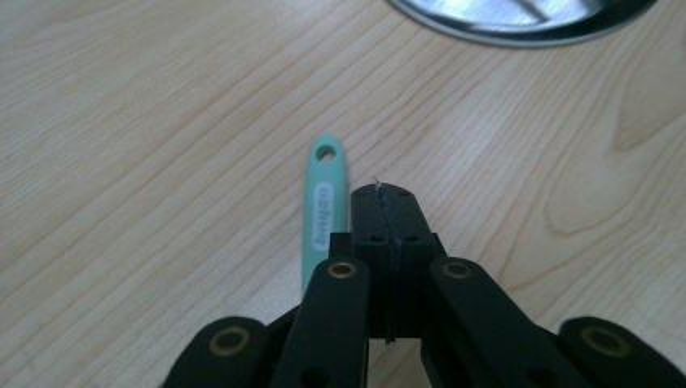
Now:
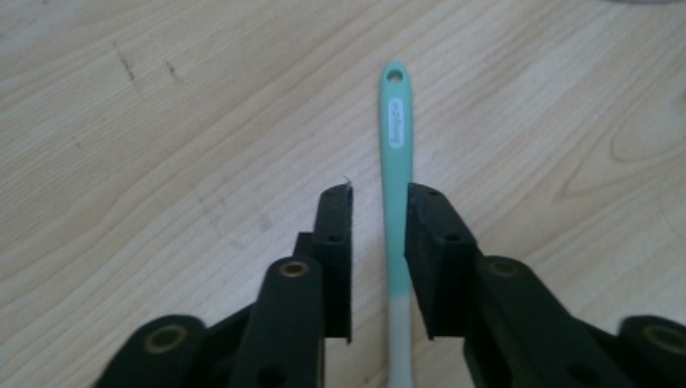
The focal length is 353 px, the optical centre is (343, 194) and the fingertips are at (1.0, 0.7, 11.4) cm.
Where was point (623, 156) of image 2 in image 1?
[563, 227]
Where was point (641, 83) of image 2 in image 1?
[563, 134]
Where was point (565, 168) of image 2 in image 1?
[495, 256]
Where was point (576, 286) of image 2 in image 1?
out of view
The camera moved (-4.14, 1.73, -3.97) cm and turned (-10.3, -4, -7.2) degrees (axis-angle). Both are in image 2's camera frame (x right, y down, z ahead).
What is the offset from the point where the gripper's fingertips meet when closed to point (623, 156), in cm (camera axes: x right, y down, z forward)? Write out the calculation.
Same point in image 1: (563, 227)
Lens distortion: small
Without the rotation = (563, 227) rotated by (10.3, 4, 7.2) degrees = (595, 194)
Parallax in y = 194 - 156 = 38 px
Pixels from centre = 194 - 194 = 0 px
Depth = (focal length * move down - pixels from centre * move ahead) / parallax = (353 * 1.73 - 0 * (-3.97)) / 38 = (610.69 - 0) / 38 = 610.69 / 38 = 16.1 cm
Right of the camera: about 13.0 cm
Down from the camera: about -1.8 cm
From the fingertips = (right, down, depth) - fingertips = (13.0, -1.8, 16.1) - (1.0, 0.7, 11.4) = (12.0, -2.5, 4.7) cm
Between the fingers? no
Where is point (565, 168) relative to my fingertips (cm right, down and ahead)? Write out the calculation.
Same point in image 1: (495, 256)
Lens distortion: small
Without the rotation = (495, 256) rotated by (10.3, 4, 7.2) degrees = (516, 213)
Parallax in x = 516 - 565 = -49 px
Pixels from centre = 516 - 343 = 173 px
Depth = (focal length * move right - pixels from centre * move ahead) / parallax = (353 * (-4.14) - 173 * (-3.97)) / (-49) = (-1461.42 - (-686.81)) / (-49) = -774.61 / (-49) = 15.8 cm
Right of the camera: about 10.1 cm
Down from the camera: about -1.2 cm
From the fingertips = (right, down, depth) - fingertips = (10.1, -1.2, 15.8) - (1.0, 0.7, 11.4) = (9.1, -1.9, 4.4) cm
Between the fingers? no
